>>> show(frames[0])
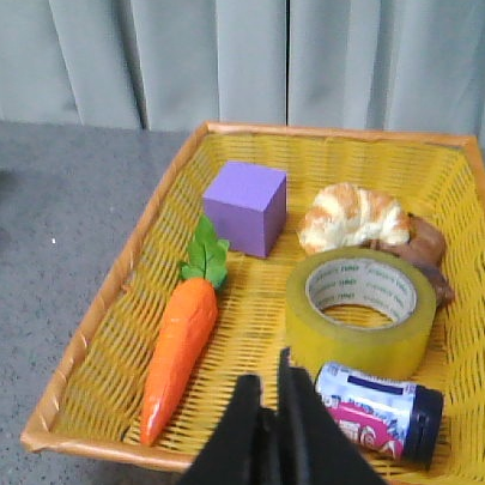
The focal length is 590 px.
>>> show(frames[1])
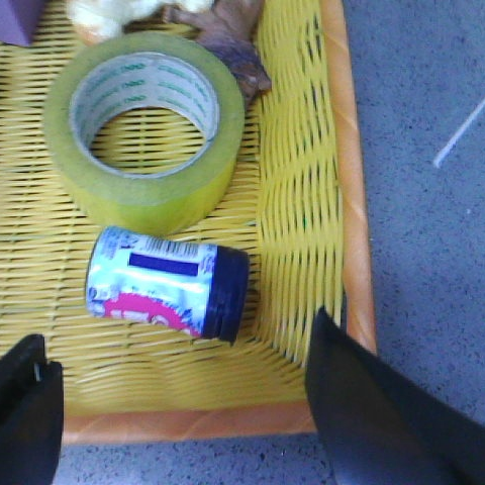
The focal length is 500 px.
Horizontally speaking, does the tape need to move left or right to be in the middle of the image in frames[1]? right
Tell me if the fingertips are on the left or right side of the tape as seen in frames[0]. left
